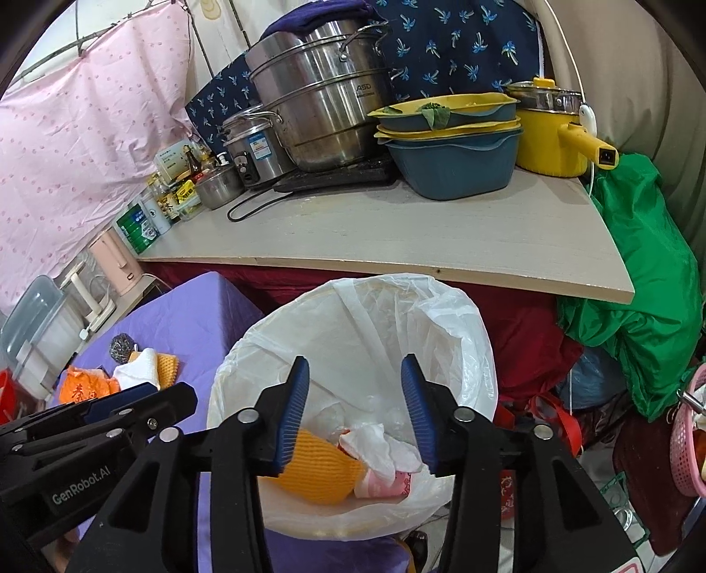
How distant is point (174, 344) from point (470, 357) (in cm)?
40.2

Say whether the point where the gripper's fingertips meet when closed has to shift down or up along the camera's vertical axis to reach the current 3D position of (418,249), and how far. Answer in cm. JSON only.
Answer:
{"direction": "up", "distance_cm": 8.7}

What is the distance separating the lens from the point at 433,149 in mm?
294

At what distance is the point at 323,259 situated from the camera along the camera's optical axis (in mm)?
331

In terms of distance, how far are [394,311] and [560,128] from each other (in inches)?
15.53

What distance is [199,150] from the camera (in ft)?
3.209

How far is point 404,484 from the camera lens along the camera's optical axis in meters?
0.275

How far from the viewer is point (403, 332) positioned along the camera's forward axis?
28.2cm

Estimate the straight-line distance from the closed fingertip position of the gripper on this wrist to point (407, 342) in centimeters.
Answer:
16.2

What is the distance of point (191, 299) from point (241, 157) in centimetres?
45.8

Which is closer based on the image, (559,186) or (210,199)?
(559,186)

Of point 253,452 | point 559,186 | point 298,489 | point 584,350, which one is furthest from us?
point 584,350

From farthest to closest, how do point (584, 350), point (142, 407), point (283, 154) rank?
point (283, 154) → point (584, 350) → point (142, 407)

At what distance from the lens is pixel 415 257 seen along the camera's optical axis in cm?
28.1

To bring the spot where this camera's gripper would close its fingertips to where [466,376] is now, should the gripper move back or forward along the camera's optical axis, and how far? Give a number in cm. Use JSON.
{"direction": "forward", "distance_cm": 2.0}

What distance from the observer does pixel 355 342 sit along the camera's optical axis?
0.331 meters

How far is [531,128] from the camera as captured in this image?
1.028 ft

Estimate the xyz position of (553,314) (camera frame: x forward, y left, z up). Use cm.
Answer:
(32.2, -28.8, -2.7)

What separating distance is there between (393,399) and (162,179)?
4.224ft

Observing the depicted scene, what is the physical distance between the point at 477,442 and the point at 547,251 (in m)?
0.248

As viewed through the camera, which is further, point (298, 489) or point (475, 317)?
point (298, 489)

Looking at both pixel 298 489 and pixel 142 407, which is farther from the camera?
pixel 298 489

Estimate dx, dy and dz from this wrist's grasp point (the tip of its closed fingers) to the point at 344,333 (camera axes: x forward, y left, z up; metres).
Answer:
(0.194, 0.014, -0.007)

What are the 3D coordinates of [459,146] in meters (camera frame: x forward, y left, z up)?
(0.279, -0.126, 0.182)

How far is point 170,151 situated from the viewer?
93.7cm

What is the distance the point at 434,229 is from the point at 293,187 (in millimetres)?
352

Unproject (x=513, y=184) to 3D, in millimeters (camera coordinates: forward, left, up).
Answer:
(358, -253, 180)
